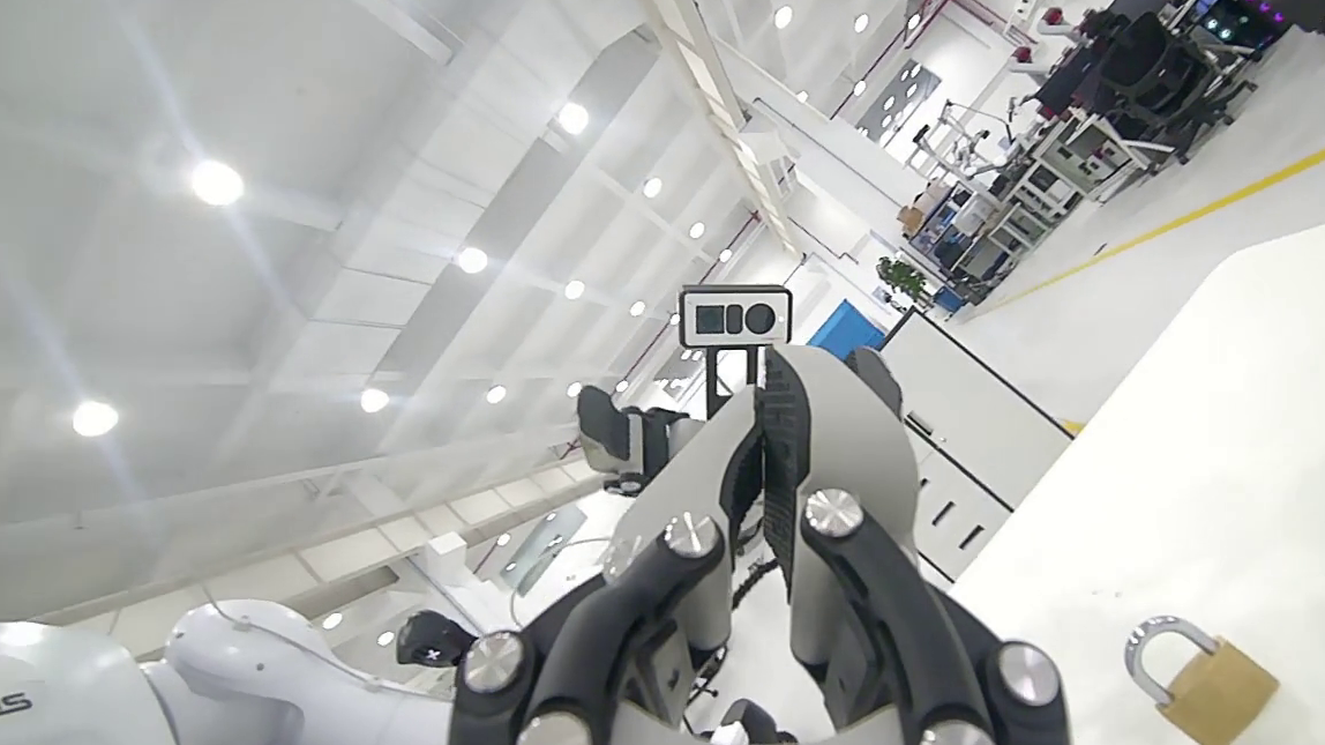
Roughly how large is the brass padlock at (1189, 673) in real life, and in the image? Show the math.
Actual span: about 6.4 cm
Edge pixels: (1135, 631), (1251, 722)
Apparent span = sqrt((1251 - 1135)^2 + (722 - 631)^2) = 147 px
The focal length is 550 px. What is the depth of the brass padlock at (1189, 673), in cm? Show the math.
Depth = focal length * actual span / apparent span = 550 * 6.4 / 147 = 23.9 cm
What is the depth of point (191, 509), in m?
3.20
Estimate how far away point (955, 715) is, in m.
0.06
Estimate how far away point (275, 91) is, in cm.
223.6
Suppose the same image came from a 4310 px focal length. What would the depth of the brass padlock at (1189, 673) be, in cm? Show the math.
Depth = focal length * actual span / apparent span = 4310 * 6.4 / 147 = 187.6 cm
